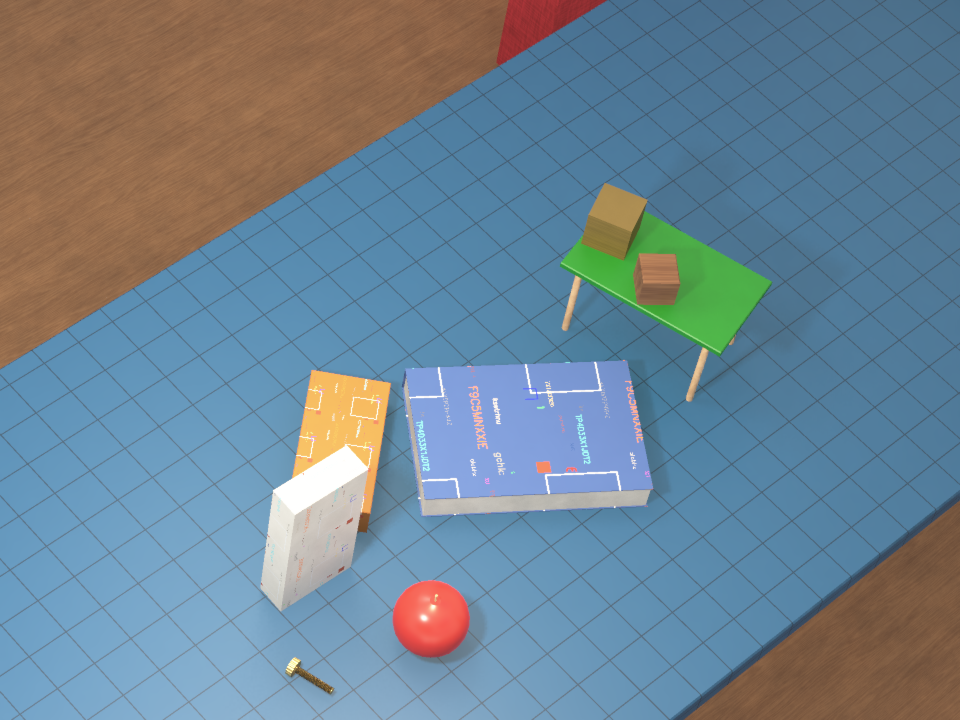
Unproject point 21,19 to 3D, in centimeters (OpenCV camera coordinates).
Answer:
(-67.5, -50.1, 413.1)

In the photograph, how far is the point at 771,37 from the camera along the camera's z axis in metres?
3.39

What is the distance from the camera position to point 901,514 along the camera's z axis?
300.8 centimetres

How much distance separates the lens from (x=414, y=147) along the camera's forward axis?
321.8 centimetres

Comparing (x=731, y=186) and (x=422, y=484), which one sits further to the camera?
(x=731, y=186)

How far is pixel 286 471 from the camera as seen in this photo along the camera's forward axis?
115.62 inches

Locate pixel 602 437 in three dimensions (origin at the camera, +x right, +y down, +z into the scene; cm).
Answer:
(13.0, 8.2, 297.3)

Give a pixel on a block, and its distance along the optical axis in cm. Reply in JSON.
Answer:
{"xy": [614, 221], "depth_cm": 297.9}

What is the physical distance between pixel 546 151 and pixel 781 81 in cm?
31.9

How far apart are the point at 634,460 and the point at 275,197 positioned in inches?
46.52

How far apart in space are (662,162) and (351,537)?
68.3cm

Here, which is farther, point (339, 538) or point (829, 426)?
point (829, 426)

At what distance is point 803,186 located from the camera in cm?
326.2

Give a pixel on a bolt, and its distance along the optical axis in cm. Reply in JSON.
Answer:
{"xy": [306, 675], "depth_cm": 278.5}

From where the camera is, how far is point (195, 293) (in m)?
3.06

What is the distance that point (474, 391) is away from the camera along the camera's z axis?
9.796 ft

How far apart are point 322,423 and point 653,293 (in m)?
0.38

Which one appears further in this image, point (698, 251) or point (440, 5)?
point (440, 5)

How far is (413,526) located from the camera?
2.92 meters
